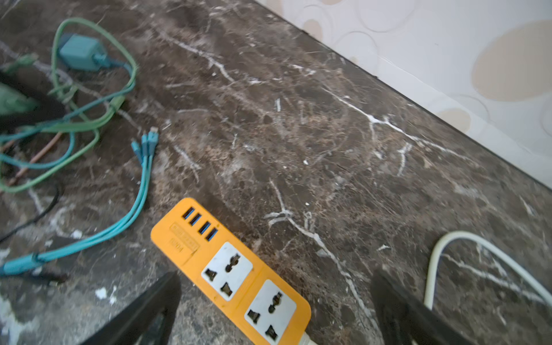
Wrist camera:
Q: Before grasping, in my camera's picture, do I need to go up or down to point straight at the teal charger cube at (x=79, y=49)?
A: up
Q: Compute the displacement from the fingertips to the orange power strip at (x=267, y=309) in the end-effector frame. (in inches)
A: 0.2 to the left; 3.4 down; 1.4 forward
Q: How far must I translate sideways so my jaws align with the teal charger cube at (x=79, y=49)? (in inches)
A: 10.7 to the left
